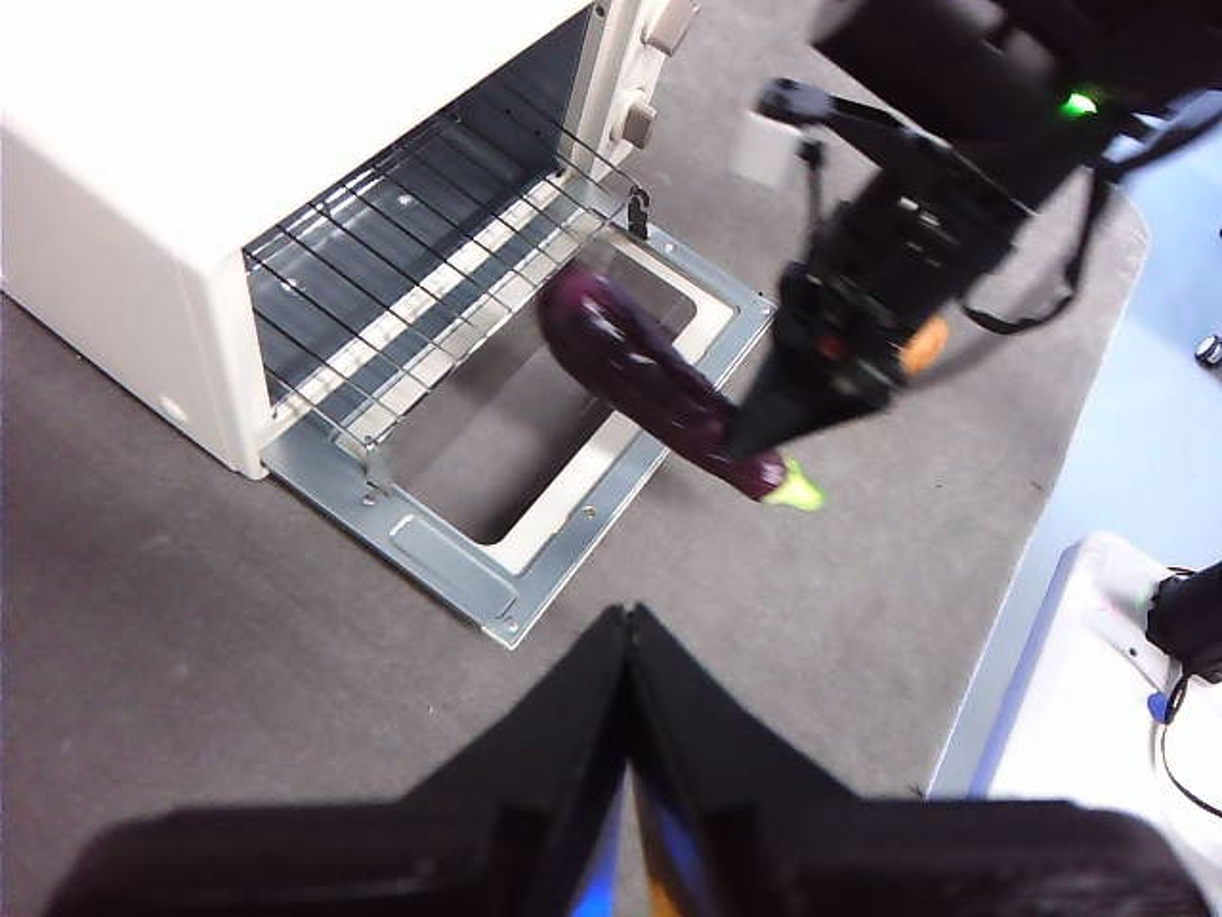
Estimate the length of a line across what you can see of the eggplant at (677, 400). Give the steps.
True size ≈ 3.7 cm
Opposite edges: (648, 430), (702, 375)
Size in the image = √((702 - 648)² + (430 - 375)²) = 77 px
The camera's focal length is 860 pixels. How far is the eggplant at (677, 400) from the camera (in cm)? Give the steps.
Depth = focal length · true size / size in the image = 860 · 3.7 / 77 = 41.3 cm
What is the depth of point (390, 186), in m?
0.574
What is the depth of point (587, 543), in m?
0.455
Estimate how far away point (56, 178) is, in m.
0.313
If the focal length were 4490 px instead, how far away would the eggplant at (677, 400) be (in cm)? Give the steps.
Depth = focal length · true size / size in the image = 4490 · 3.7 / 77 = 215.8 cm
